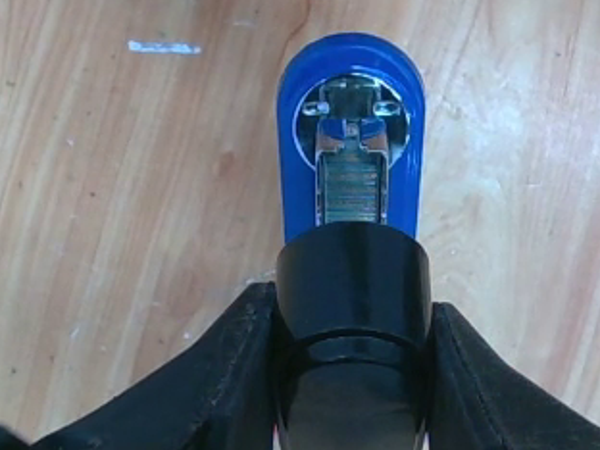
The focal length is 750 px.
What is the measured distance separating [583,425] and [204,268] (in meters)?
0.205

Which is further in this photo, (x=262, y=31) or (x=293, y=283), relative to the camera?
(x=262, y=31)

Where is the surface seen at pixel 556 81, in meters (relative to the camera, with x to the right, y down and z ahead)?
(0.093, -0.052, 0.266)

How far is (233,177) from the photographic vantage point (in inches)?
10.85

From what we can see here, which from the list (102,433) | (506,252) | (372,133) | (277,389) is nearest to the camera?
(102,433)

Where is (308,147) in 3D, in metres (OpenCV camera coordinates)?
(0.002, -0.018, 0.174)

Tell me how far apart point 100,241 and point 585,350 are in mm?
181

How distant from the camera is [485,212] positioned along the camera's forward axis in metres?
0.269

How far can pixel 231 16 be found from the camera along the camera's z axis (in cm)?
27.4

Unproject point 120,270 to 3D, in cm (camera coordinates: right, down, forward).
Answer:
(-6.5, 1.6, 27.9)

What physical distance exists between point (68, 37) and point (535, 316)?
0.198 meters

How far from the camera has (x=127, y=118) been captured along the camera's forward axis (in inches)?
10.94

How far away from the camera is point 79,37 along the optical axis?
0.278 metres

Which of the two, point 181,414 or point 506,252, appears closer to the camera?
point 181,414

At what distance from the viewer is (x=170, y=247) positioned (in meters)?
0.278

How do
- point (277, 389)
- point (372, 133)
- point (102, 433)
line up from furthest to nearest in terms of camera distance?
1. point (372, 133)
2. point (277, 389)
3. point (102, 433)

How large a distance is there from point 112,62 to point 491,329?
16.9 centimetres

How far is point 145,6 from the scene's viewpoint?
27.7cm

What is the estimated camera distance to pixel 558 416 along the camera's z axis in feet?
0.281

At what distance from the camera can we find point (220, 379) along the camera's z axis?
9.8cm

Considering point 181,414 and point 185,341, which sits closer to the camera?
point 181,414

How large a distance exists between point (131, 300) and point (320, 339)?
17.5 cm

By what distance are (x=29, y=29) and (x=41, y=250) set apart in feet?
0.265
